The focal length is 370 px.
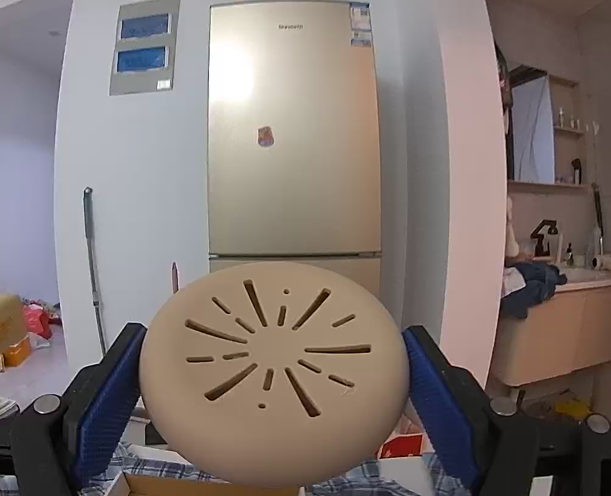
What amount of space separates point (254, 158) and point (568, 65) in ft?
6.303

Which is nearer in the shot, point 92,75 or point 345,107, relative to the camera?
point 345,107

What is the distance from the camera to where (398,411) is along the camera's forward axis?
91 millimetres

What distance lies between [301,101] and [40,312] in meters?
2.756

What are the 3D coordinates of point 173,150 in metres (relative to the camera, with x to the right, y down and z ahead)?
(-0.592, -0.437, 1.569)

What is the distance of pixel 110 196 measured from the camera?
5.180 feet

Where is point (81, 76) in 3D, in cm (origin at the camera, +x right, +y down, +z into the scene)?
(-112.1, -86.3, 149.2)

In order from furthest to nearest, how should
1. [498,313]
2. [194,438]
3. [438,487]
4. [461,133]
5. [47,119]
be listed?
[47,119]
[498,313]
[461,133]
[438,487]
[194,438]

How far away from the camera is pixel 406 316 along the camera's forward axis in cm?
165.7

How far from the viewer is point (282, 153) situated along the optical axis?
1.085 m

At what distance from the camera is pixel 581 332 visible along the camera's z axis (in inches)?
50.52

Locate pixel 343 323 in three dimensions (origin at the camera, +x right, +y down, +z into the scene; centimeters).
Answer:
(1.1, 2.2, 10.9)

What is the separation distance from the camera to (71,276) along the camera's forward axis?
5.296 feet

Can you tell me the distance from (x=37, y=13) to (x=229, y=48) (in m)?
1.913

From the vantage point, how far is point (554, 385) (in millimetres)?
1786

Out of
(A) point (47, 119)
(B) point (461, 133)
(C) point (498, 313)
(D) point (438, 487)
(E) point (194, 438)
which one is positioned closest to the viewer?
(E) point (194, 438)

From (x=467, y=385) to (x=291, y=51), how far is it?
1159 mm

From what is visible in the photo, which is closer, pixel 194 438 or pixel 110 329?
pixel 194 438

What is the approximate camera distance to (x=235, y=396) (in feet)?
0.288

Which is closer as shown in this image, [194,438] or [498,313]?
[194,438]

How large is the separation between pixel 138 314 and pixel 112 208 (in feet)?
1.726

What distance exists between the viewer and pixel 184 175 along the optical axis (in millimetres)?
1585
